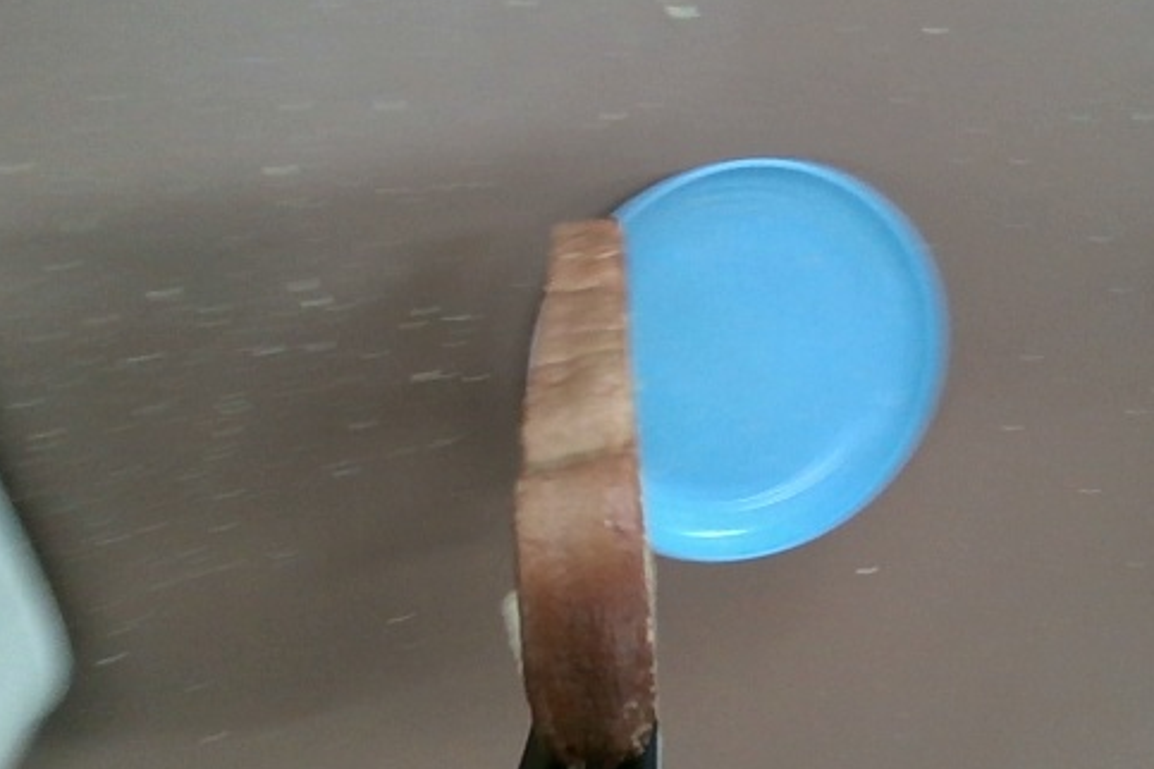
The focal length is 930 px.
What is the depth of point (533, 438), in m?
0.151
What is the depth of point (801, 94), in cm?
41.8
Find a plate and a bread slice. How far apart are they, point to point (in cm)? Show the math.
Plate: pixel (789, 297), depth ≈ 44.5 cm
Bread slice: pixel (581, 538), depth ≈ 13.5 cm
Offset in the image plane ≈ 10.7 cm
Depth offset = 44.5 - 13.5 = 31.0 cm
Straight-line distance = sqrt(offset in the image plane^2 + depth offset^2) = sqrt(10.7^2 + 31.0^2) = 32.8 cm
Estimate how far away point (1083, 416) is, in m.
0.527
